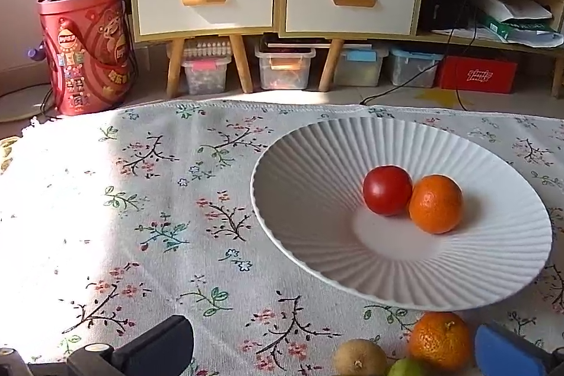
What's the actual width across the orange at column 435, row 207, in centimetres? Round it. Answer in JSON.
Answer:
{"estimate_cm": 4}
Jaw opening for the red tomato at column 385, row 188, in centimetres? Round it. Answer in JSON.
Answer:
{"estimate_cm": 4}
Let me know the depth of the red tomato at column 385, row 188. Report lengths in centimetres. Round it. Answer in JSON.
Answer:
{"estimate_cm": 32}
